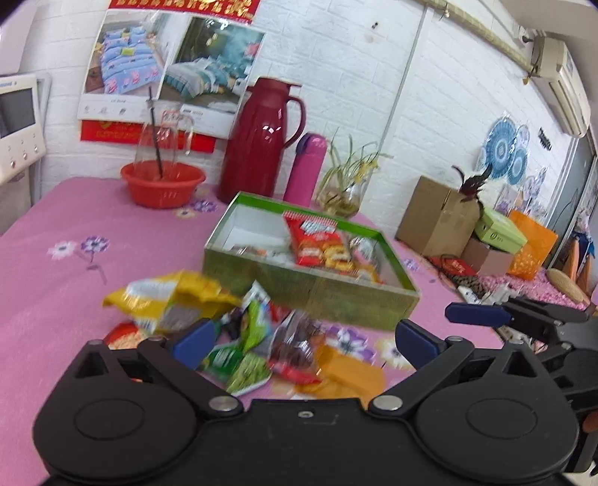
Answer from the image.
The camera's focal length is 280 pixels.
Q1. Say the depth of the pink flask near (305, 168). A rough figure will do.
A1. About 587 mm.

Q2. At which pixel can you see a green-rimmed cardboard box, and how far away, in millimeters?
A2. (310, 292), 333 mm

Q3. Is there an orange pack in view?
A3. Yes.

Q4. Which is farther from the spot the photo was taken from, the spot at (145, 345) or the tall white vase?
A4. Tall white vase not found.

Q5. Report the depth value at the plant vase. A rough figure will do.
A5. About 716 mm.

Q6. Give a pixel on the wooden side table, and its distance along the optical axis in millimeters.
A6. No wooden side table in view.

